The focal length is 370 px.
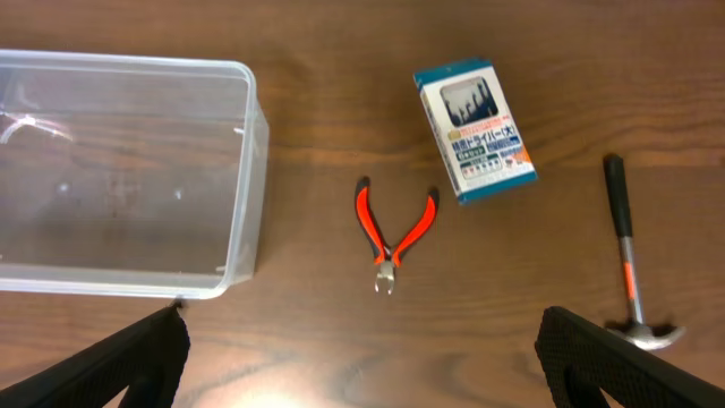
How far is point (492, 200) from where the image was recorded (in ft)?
1.210

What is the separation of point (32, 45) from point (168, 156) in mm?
211

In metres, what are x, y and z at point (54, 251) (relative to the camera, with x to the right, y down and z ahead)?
(-0.299, 0.048, 0.358)

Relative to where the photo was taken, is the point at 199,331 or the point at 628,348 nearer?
the point at 628,348

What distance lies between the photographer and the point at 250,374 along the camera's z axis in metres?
0.338

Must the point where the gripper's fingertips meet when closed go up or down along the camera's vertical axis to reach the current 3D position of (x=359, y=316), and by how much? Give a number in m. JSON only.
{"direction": "down", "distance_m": 0.073}

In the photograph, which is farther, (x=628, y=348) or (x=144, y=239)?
(x=144, y=239)

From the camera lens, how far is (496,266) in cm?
35.6

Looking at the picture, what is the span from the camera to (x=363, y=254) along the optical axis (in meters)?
0.359

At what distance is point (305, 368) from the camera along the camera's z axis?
0.339 metres

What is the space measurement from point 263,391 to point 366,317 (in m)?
0.115

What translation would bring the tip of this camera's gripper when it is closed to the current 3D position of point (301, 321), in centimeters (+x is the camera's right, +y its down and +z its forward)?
(-5.4, 7.7, 25.2)

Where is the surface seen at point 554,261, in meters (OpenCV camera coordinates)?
(0.190, 0.057, 0.356)

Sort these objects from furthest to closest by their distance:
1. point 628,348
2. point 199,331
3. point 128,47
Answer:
point 128,47 > point 199,331 > point 628,348

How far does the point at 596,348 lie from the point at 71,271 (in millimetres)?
434

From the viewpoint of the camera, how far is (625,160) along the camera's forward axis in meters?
0.376

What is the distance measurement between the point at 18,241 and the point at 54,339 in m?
0.104

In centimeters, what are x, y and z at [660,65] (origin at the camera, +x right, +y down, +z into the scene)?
(32.9, -15.0, 39.7)

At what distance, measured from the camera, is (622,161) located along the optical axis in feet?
1.228

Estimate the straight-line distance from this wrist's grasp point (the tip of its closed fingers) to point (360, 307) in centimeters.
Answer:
26.2

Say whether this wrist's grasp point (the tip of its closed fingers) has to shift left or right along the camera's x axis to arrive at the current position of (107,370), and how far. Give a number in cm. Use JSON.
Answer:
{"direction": "left", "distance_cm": 4.7}

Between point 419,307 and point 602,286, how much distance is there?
17.8cm

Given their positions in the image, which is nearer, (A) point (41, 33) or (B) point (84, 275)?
(B) point (84, 275)

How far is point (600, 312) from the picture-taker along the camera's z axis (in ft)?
1.137

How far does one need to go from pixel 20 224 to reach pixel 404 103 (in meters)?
0.407

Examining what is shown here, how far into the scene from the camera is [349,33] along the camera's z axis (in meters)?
0.406

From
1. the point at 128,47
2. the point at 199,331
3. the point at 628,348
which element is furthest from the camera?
the point at 128,47
